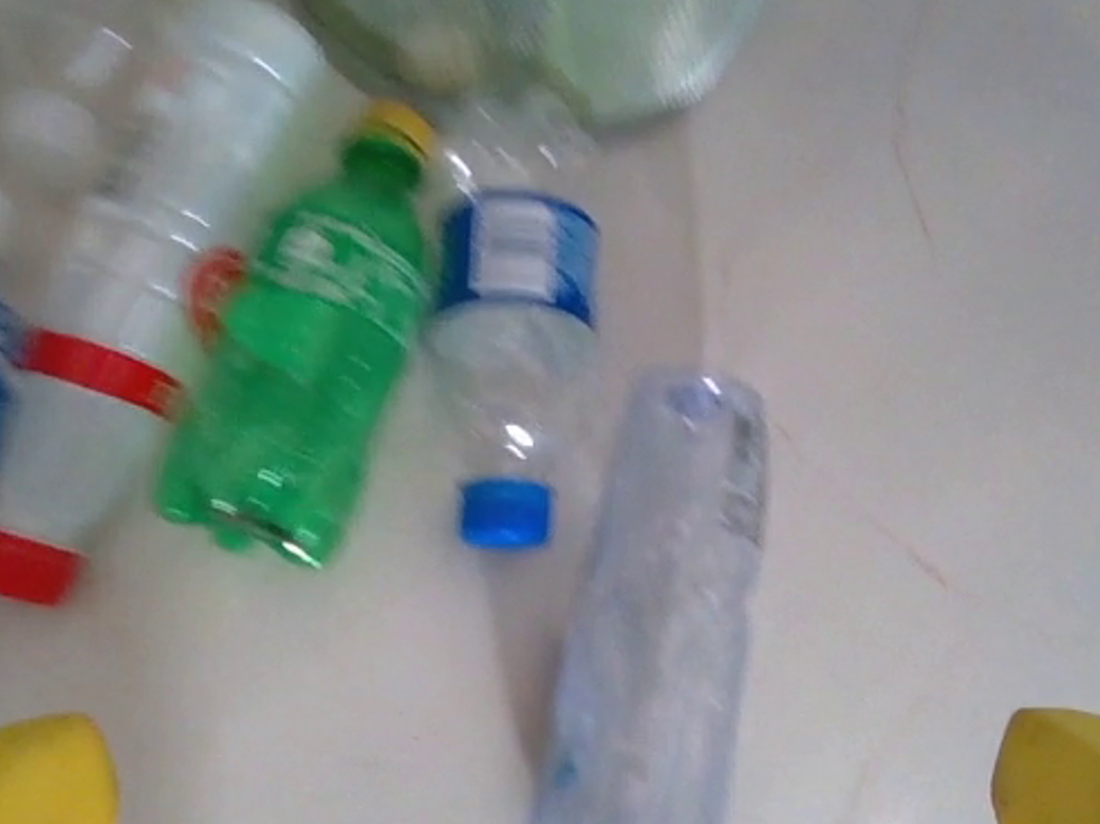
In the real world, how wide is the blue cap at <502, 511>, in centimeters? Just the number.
3
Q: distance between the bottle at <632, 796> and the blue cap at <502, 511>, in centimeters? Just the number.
9
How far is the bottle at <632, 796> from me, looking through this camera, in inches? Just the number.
9
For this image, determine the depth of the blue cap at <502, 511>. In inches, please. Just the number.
11
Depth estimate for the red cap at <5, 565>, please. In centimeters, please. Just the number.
25
